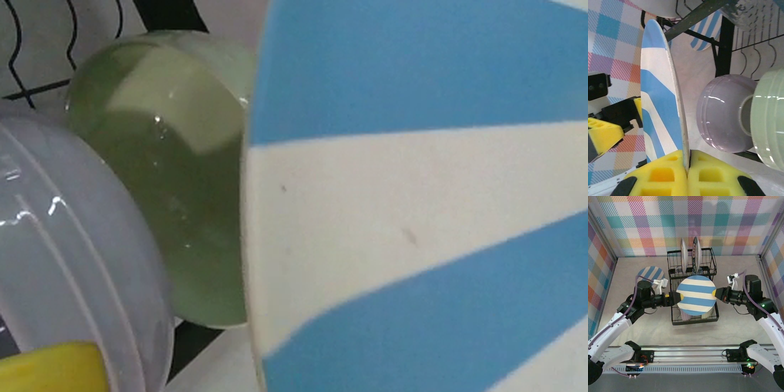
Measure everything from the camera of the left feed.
- Give the along-axis distance from the fingertip plane to the plate at [444, 172]. Use centimeters.
- 3.3 cm
- The plate at [444, 172]: left or right of the hand?
- Right
